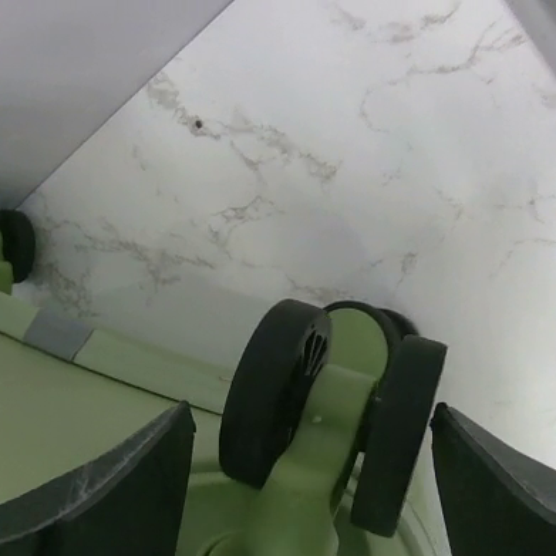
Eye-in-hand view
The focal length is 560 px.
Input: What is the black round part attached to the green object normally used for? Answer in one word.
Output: Rolling
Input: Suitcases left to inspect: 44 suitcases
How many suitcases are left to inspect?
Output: 44 suitcases
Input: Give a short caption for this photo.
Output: Green suitcase wheels up close
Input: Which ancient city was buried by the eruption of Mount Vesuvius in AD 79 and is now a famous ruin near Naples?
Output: Pompeii
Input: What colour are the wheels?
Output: The wheels are black.
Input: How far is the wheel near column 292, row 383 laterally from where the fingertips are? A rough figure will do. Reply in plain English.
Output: Centering the tool tip on the wheel near column 292, row 383 calls for a sideways translation of 5 mm left.
